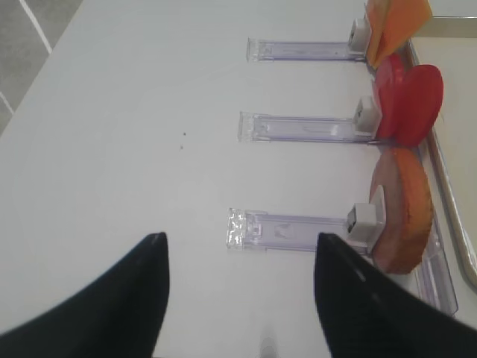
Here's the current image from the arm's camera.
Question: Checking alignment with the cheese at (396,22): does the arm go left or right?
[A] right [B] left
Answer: [A]

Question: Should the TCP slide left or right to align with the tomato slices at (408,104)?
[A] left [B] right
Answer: [B]

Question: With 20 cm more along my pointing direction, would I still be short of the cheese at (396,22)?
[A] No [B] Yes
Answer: [B]

